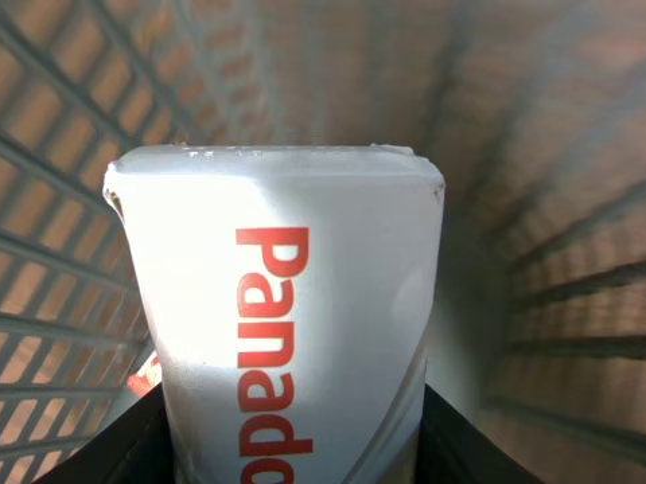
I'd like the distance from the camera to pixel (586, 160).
Approximately 0.205 meters
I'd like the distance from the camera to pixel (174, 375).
Approximately 0.069 meters
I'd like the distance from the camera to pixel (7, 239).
Approximately 0.182 meters
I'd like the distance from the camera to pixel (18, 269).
Approximately 0.192 meters
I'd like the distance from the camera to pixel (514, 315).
Approximately 0.297 meters
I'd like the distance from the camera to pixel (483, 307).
Approximately 0.310 meters
